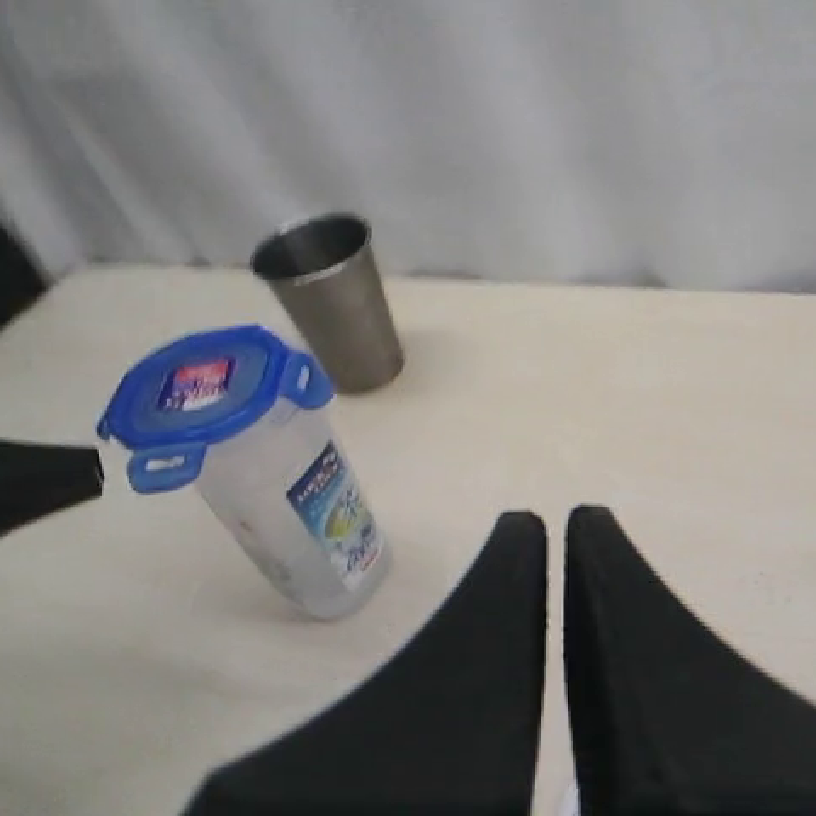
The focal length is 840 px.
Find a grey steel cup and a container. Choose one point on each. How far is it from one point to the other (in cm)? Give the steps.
Grey steel cup: at (347, 315), depth ≈ 61.3 cm
Container: at (218, 412), depth ≈ 38.5 cm
Gap in the image plane ≈ 6.2 cm
Depth gap = 61.3 − 38.5 = 22.8 cm
Distance = √(gap in the image plane² + depth gap²) = √(6.2² + 22.8²) = 23.6 cm
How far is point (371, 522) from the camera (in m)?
0.49
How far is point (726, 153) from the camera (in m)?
0.59
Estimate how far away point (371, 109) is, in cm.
67.5
